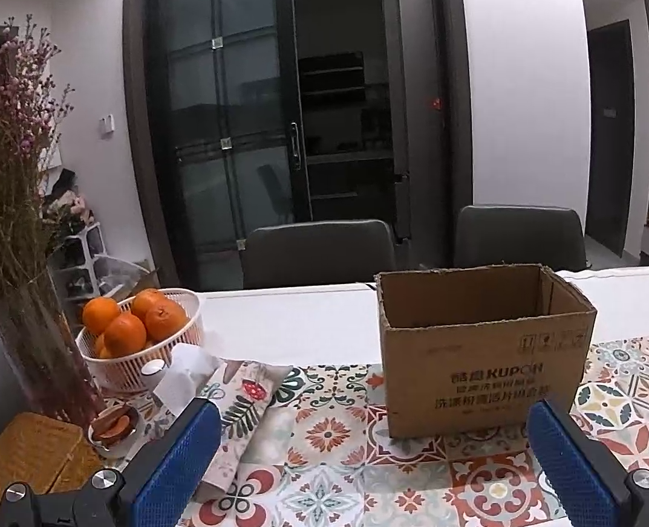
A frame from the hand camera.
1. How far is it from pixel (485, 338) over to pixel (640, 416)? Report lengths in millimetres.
~274 millimetres.
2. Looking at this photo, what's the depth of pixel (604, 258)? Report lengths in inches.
~96.6 inches.
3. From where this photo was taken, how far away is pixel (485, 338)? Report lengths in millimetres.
~322 millimetres.
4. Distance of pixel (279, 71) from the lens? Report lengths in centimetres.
~150.1 centimetres.
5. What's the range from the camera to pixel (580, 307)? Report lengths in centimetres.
~34.1 centimetres.
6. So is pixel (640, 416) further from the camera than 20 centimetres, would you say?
Yes.
